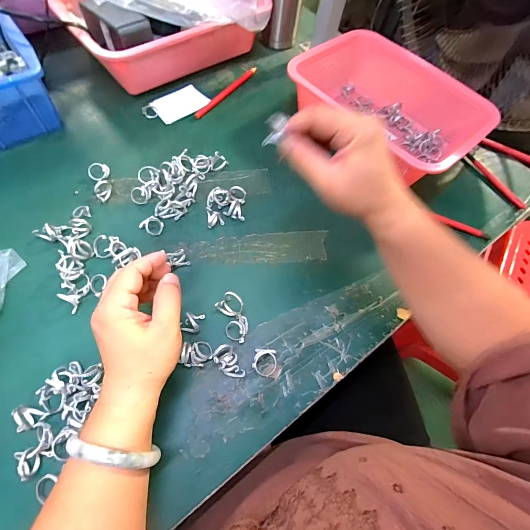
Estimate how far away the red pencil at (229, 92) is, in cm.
50.5
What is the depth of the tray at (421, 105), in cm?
45.6
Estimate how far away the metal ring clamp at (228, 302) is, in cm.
33.2
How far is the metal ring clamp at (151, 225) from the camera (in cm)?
37.5
